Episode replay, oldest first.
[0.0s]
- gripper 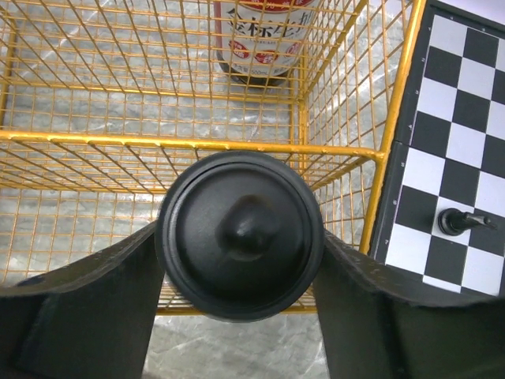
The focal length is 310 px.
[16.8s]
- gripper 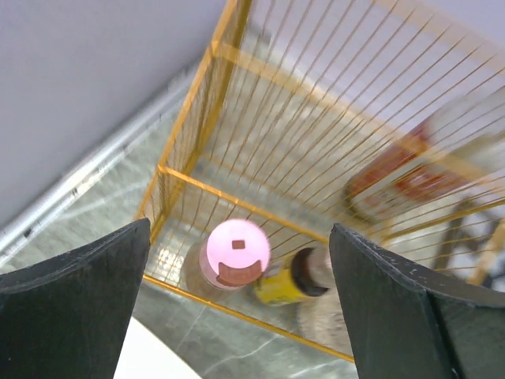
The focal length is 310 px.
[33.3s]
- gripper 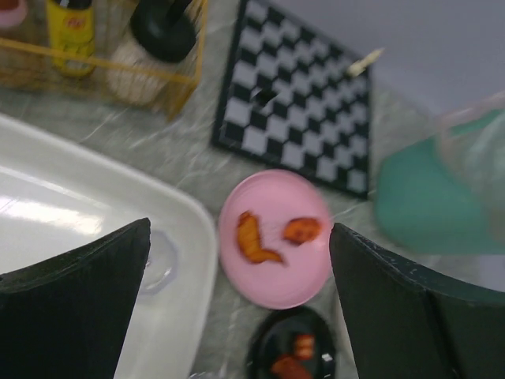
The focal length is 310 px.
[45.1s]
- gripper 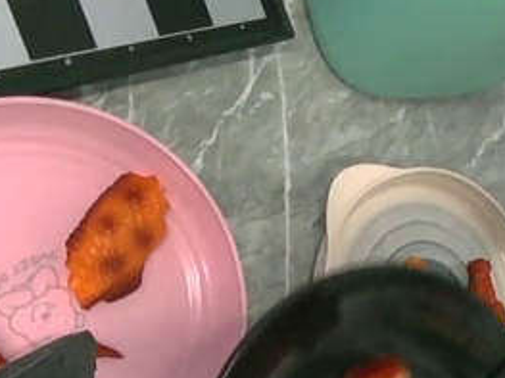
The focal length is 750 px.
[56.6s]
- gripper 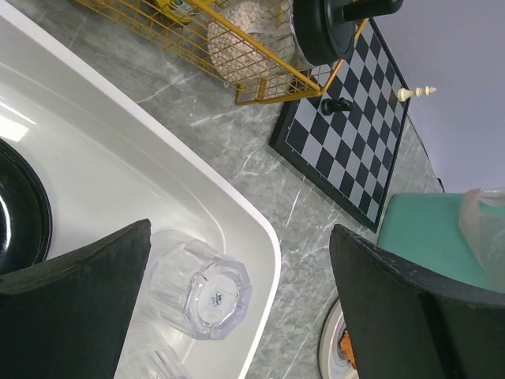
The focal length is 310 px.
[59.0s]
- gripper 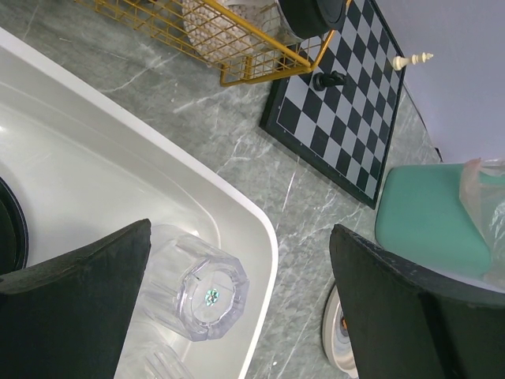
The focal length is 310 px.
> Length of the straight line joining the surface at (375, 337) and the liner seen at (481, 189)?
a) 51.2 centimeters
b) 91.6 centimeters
a
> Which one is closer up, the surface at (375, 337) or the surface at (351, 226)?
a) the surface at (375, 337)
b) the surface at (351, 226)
a
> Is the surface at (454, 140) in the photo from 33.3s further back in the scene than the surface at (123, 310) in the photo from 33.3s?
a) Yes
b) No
a
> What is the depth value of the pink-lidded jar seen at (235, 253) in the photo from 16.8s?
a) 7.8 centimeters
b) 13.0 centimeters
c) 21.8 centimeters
c
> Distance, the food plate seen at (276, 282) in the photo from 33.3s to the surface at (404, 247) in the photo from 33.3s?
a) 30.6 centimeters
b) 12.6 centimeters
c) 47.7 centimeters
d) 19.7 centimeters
a
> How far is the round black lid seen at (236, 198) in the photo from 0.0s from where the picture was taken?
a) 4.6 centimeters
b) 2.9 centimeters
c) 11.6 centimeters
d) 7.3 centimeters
c
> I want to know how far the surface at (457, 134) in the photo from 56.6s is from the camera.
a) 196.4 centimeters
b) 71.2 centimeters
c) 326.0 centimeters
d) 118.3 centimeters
b
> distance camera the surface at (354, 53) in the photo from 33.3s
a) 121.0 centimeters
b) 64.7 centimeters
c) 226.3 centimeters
b
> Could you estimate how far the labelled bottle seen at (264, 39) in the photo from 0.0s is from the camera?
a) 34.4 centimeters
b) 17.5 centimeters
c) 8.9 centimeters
b
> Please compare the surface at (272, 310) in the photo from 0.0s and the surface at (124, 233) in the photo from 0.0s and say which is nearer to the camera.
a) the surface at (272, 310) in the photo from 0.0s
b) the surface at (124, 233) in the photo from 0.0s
a
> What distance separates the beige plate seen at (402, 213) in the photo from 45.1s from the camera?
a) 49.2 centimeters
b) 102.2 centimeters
a
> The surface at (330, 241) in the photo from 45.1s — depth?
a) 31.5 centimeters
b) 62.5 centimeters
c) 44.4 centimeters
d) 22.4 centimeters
c
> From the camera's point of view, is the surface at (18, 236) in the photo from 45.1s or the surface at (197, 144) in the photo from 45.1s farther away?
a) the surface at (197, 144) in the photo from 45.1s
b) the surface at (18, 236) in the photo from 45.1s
a
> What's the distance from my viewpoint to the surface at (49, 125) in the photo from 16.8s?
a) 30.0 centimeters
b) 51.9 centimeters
a
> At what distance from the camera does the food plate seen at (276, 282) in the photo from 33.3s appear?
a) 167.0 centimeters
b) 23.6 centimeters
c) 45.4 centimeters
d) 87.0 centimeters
c
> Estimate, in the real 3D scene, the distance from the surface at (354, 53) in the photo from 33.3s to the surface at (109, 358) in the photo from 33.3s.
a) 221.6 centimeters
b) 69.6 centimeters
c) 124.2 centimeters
b
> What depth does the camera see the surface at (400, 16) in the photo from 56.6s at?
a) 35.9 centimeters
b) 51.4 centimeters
b
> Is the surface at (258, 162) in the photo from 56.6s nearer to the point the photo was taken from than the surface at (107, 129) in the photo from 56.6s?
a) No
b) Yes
a
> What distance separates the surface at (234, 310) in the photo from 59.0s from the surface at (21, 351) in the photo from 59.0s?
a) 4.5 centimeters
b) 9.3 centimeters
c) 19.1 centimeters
c
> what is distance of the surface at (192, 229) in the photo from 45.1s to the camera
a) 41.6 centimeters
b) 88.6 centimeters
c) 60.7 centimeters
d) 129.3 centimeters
a
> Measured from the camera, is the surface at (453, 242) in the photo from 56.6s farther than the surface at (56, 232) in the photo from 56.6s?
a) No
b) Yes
b
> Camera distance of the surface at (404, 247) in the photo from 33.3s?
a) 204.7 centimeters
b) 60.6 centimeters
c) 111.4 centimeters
b
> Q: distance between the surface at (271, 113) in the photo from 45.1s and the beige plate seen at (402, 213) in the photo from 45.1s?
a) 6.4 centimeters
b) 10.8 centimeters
b
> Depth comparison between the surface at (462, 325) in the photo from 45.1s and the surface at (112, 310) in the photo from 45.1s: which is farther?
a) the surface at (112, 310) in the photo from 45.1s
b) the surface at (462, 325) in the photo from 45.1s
a
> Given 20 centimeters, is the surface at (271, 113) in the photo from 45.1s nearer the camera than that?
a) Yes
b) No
b
